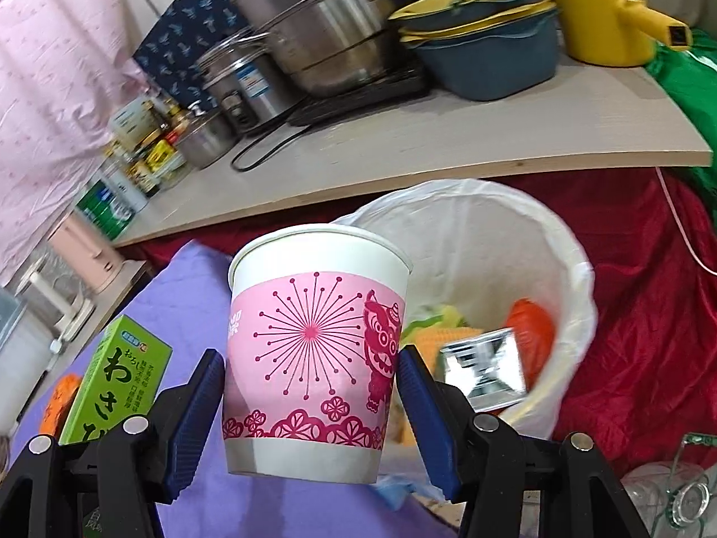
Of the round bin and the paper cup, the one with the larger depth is the round bin.
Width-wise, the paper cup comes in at 5.8 centimetres.
